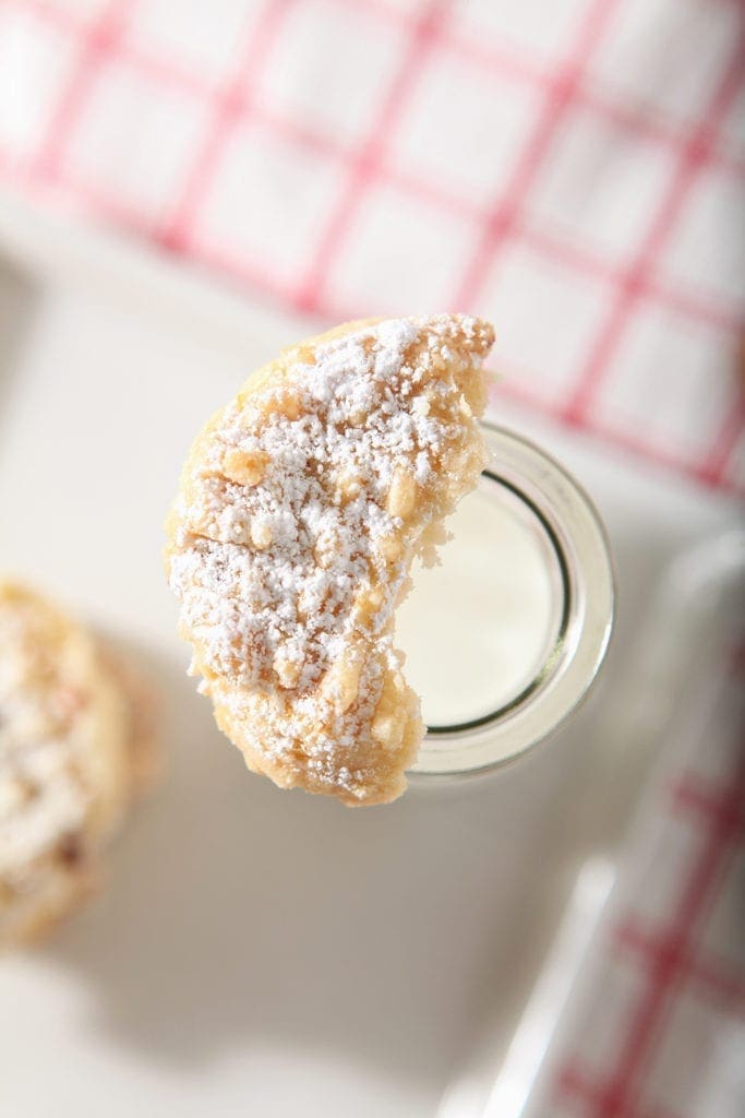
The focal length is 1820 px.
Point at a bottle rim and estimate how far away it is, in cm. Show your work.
Position in the image: (573, 616)
Edge pixels: (506, 763), (566, 472)
Apparent span = sqrt((566 - 506)^2 + (763 - 472)^2) = 297 px
Physical span ≈ 4.0 cm
Depth = focal length * physical span / apparent span = 1820 * 4.0 / 297 = 24.5 cm
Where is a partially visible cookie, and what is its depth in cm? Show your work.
Position in the image: (326, 543)
Edge pixels: (273, 777), (376, 321)
Apparent span = sqrt((376 - 273)^2 + (777 - 321)^2) = 467 px
Physical span ≈ 5.4 cm
Depth = focal length * physical span / apparent span = 1820 * 5.4 / 467 = 21.0 cm
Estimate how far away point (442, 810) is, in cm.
29.1
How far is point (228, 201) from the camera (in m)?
0.316
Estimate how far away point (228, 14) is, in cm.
31.8
